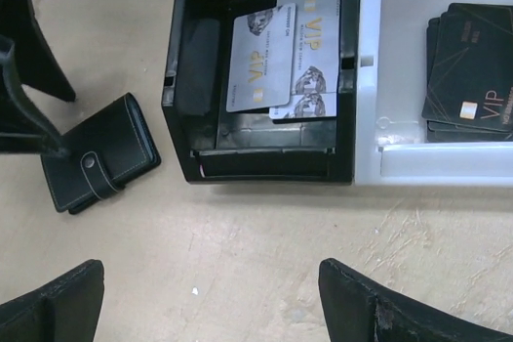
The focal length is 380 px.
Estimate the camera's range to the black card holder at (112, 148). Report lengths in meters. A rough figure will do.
about 0.34 m
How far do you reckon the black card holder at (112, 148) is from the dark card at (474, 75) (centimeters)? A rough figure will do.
about 28 cm
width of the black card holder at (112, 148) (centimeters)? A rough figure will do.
about 11 cm
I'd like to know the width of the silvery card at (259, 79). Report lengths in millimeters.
about 51 mm
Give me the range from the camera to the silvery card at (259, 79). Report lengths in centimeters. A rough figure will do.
about 30 cm
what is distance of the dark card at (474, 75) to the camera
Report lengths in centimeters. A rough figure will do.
about 25 cm
